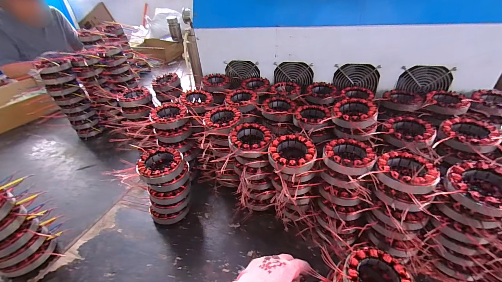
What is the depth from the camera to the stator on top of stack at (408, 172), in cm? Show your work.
Edges: (376, 161), (439, 182)
Actual span parallel to the image plane ≈ 10.8 cm
Span in the image = sqrt((439 - 376)^2 + (182 - 161)^2) = 66 px
Focal length ≈ 230 px
Distance = focal length * actual span / span in the image = 230 * 10.8 / 66 = 37.6 cm
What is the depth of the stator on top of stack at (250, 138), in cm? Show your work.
Edges: (228, 139), (272, 139)
Actual span parallel to the image plane ≈ 9.0 cm
Span in the image = 272 - 228 = 44 px
Distance = focal length * actual span / span in the image = 230 * 9.0 / 44 = 47.0 cm
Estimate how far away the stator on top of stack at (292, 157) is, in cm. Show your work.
Edges: (268, 154), (316, 154)
Actual span parallel to the image plane ≈ 9.3 cm
Span in the image = 316 - 268 = 48 px
Distance = focal length * actual span / span in the image = 230 * 9.3 / 48 = 44.6 cm
